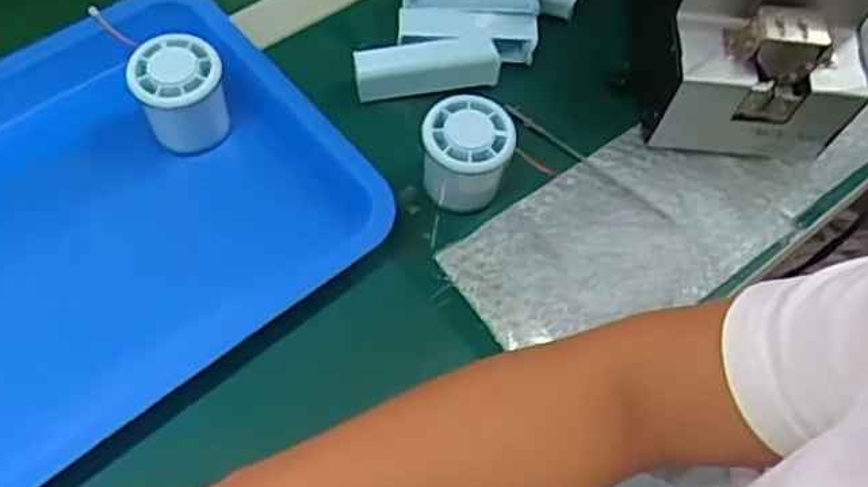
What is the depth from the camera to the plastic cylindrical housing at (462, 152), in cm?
49.6
